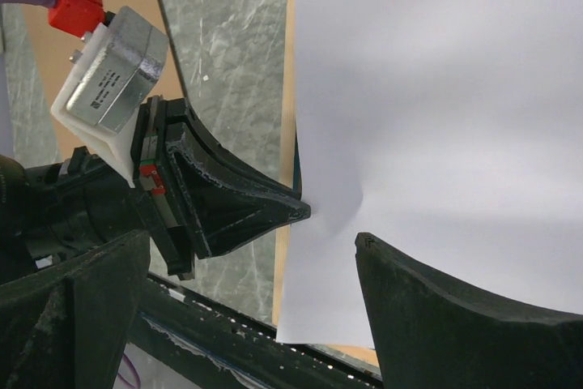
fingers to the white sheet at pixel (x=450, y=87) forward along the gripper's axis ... 136 millimetres.
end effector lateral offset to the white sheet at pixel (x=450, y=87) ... 138 millimetres right.
